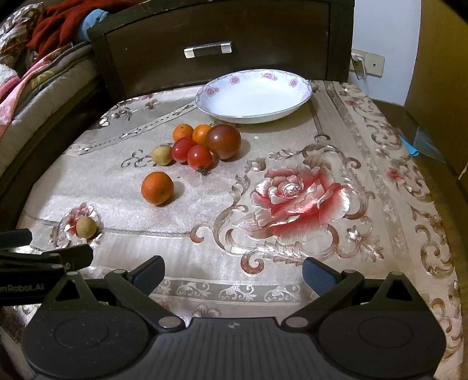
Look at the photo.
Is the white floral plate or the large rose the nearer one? The large rose.
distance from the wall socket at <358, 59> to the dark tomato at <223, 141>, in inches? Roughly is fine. 29 inches.
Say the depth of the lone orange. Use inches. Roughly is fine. 8 inches.
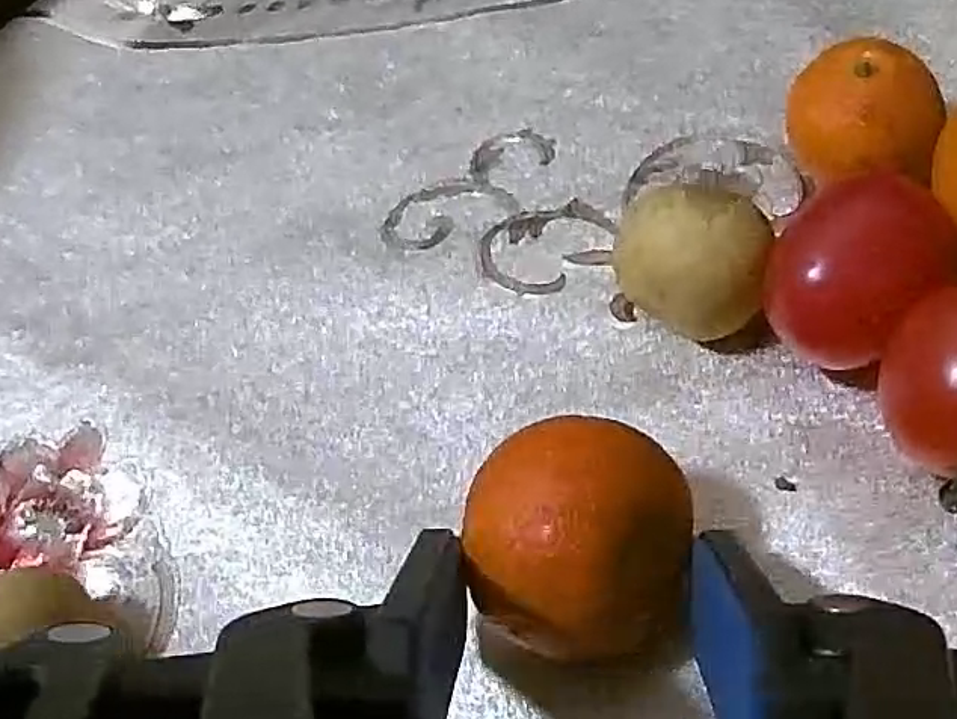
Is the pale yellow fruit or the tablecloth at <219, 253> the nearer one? The pale yellow fruit.
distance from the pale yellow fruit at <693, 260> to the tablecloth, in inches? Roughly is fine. 5 inches.
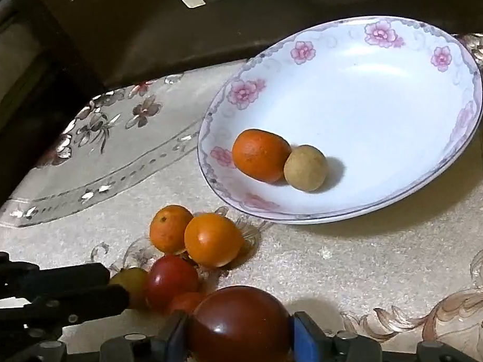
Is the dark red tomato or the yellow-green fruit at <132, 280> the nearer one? The dark red tomato.
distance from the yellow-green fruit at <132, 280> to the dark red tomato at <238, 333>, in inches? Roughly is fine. 5 inches.
